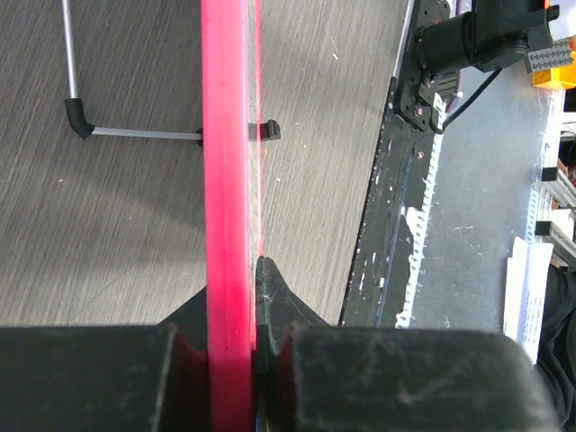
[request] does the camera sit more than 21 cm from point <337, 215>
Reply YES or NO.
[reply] YES
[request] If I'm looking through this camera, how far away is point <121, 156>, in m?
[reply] About 0.270 m.
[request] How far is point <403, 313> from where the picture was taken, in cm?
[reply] Point <403, 313> sits about 50.2 cm away.
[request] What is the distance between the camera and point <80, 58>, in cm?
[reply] That's 25.1 cm.
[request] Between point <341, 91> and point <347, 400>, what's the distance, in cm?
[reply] Just about 43.0 cm.
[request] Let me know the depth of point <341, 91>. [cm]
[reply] 43.1 cm, roughly.
